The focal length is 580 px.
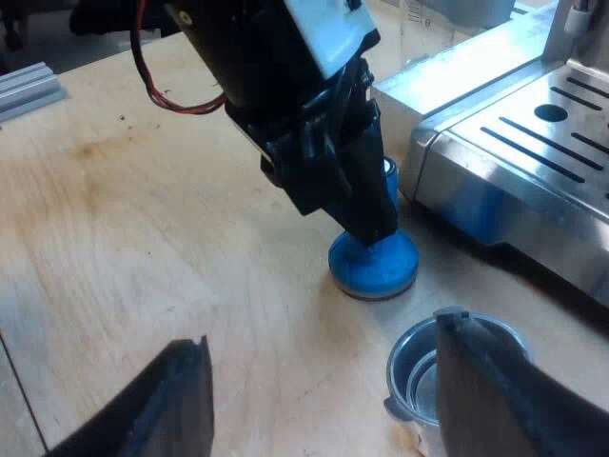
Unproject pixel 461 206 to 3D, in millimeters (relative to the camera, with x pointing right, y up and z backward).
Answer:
(83, 18, -323)

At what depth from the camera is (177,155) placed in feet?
1.422

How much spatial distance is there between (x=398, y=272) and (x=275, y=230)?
3.63 inches

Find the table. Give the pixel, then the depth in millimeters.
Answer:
[143,209], 390 millimeters

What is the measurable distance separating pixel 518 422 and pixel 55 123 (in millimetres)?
479

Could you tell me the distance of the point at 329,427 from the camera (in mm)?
267

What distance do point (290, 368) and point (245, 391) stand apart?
2.5 centimetres

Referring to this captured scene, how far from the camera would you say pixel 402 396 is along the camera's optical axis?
0.251m

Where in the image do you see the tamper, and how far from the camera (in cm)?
[376,267], 30.7 cm

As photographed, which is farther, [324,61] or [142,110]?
[142,110]

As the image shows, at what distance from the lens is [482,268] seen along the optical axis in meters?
0.330

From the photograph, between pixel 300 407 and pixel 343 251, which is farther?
pixel 343 251

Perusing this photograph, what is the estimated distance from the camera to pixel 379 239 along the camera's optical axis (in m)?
0.299

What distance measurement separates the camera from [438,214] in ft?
1.115

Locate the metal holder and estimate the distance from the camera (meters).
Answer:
(428, 372), 0.265 meters

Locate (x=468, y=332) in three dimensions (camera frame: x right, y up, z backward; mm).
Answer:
(29, -17, -108)

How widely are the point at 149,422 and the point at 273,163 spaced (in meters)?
0.140

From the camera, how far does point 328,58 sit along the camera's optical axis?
229 mm

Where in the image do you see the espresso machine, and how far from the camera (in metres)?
(533, 144), 0.316 metres

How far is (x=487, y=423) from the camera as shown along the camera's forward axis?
9.4 centimetres

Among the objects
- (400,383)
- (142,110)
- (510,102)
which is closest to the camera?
(400,383)
